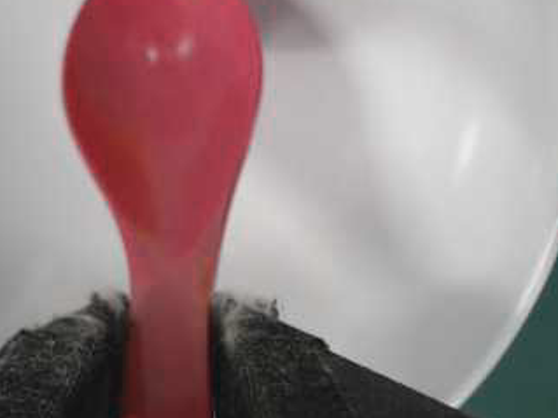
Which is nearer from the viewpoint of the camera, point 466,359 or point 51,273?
point 466,359

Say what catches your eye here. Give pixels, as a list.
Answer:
- spoon (163, 102)

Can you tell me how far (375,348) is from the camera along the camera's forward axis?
20.8 centimetres

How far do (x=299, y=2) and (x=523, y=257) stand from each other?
73 millimetres

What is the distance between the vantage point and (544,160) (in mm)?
185

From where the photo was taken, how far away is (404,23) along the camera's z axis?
8.60 inches

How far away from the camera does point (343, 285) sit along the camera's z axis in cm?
22.2

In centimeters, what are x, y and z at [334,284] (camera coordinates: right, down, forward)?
(1.1, 1.5, 22.4)

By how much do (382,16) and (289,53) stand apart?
20mm

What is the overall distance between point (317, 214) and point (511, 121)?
5.1 centimetres

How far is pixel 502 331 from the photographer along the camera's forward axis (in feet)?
0.608

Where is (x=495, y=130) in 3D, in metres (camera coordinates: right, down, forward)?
(0.037, -0.013, 0.198)

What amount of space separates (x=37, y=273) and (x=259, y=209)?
4.8 cm

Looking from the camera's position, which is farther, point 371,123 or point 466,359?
point 371,123

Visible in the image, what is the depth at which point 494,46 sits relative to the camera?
7.81 inches

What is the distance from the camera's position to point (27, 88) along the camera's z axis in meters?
0.235

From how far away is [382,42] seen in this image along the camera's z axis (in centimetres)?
22.3
